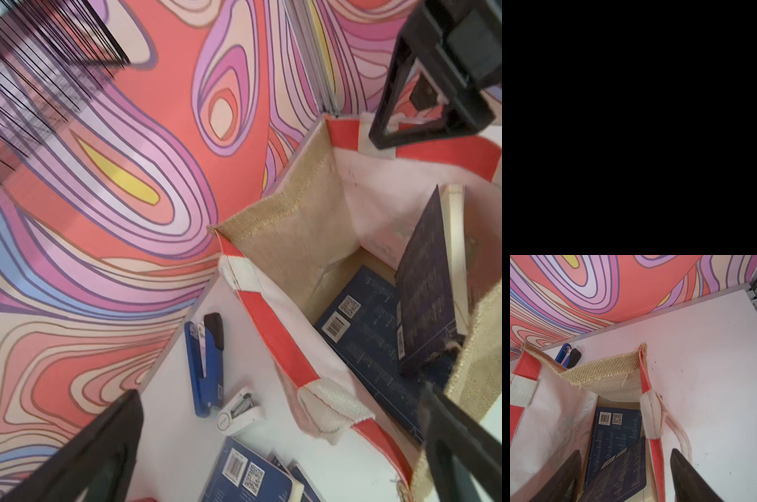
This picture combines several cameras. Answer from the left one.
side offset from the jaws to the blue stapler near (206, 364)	11.7cm left
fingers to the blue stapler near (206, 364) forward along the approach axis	26.6cm
